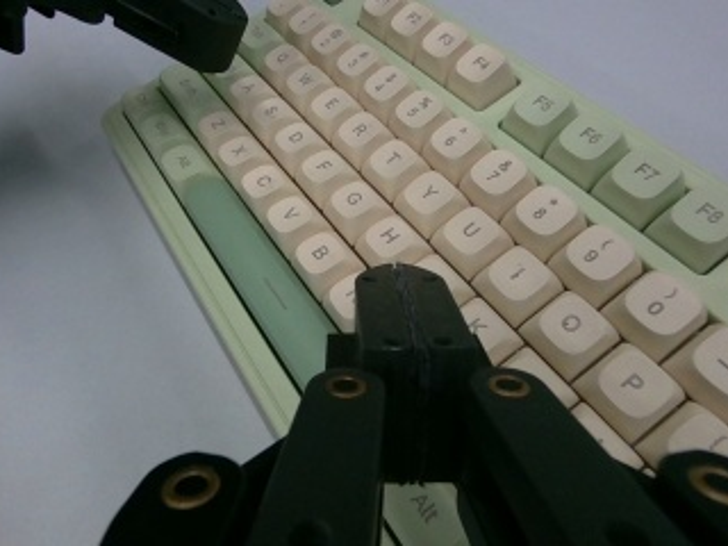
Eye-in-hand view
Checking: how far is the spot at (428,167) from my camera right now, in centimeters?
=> roughly 16.1 centimeters
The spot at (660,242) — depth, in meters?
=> roughly 0.136 meters
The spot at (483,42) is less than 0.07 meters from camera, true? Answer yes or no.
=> no
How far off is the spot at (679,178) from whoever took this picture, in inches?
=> roughly 5.3 inches
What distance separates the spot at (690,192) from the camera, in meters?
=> roughly 0.131 meters
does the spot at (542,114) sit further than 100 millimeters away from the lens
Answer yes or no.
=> yes
